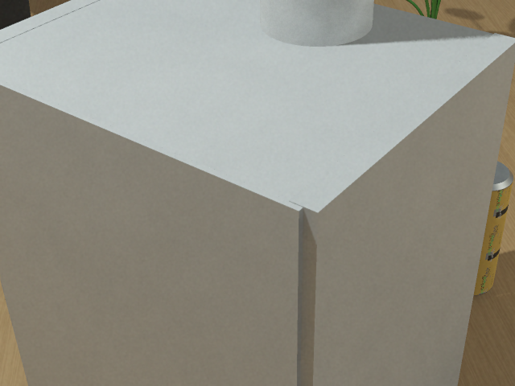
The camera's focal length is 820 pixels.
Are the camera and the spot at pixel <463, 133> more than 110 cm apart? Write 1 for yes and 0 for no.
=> 0
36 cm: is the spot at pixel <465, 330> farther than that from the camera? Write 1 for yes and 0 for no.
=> 1
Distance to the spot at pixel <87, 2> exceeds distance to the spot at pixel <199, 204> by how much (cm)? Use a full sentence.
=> Relative to the spot at pixel <199, 204>, the spot at pixel <87, 2> is further back by 16.6 cm.
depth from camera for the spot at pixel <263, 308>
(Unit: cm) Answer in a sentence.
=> The distance from the camera to the spot at pixel <263, 308> comes out to 43.2 cm.
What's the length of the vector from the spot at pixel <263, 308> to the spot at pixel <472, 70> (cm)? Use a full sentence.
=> The estimated distance from the spot at pixel <472, 70> to the spot at pixel <263, 308> is 19.3 cm.
